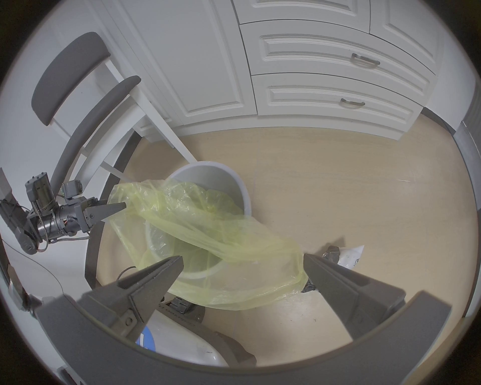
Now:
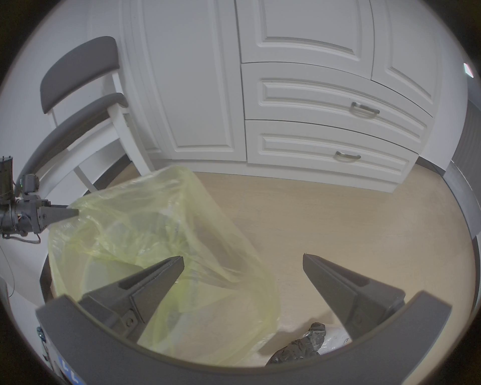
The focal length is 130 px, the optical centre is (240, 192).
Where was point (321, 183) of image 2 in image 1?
[329, 129]
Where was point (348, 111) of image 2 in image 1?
[349, 61]
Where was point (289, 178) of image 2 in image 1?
[298, 125]
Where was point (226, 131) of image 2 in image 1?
[234, 89]
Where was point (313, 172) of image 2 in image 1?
[321, 118]
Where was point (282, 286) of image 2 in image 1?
[301, 217]
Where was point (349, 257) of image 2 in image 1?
[356, 194]
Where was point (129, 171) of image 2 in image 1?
[144, 145]
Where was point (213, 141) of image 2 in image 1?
[223, 100]
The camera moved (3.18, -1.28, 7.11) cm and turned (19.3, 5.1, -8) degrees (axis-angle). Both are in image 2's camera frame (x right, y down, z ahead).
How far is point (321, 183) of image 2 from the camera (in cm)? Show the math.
Match in image 1: (329, 129)
Lens distortion: too large to triangulate
Depth by eye ≈ 53.4 cm
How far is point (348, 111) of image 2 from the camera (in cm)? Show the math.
Match in image 1: (349, 61)
Lens distortion: too large to triangulate
Depth by eye ≈ 29.3 cm
